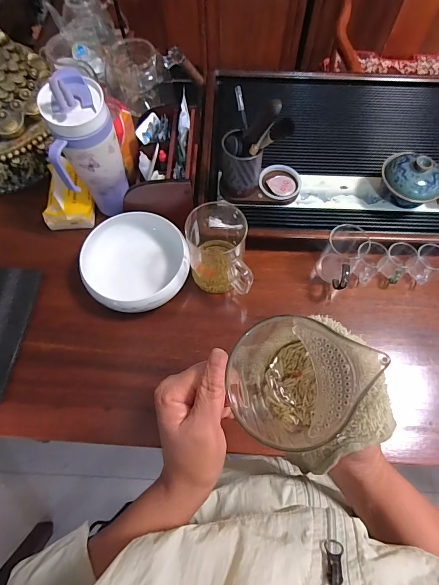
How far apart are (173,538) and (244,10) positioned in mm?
2231

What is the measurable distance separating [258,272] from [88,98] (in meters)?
0.413

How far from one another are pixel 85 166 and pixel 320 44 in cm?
182.5

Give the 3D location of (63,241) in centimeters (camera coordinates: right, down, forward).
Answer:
(-32.0, -10.4, 69.2)

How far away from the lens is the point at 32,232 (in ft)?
2.319

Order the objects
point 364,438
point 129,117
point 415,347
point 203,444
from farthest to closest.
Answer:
point 129,117, point 415,347, point 364,438, point 203,444

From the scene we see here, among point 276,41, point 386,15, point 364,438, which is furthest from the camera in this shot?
point 276,41

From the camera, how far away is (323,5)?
1681mm

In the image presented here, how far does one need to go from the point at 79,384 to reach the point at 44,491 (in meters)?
0.938

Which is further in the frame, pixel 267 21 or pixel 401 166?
pixel 267 21

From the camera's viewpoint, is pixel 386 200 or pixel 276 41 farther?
pixel 276 41

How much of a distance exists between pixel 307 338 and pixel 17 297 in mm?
602

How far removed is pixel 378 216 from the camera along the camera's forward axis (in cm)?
68.4

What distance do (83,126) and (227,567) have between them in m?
0.573

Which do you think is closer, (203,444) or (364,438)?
(203,444)

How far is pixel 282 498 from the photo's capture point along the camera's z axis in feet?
1.001

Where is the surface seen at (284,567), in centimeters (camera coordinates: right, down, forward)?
(3.7, 15.5, 18.9)

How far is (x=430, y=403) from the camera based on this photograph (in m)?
0.568

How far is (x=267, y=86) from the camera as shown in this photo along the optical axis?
0.918 m

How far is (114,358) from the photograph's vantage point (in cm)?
59.9

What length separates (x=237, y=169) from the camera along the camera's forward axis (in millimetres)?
608

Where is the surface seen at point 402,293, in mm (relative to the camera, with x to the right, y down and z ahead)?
(367, 3, 668)

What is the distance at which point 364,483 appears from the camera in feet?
0.921
